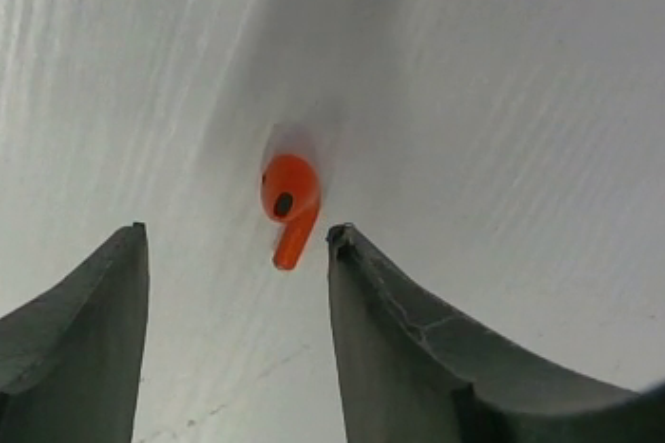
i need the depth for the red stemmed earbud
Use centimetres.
Roughly 17.4 centimeters from the viewpoint.
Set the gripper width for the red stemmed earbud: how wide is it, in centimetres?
1.3 centimeters
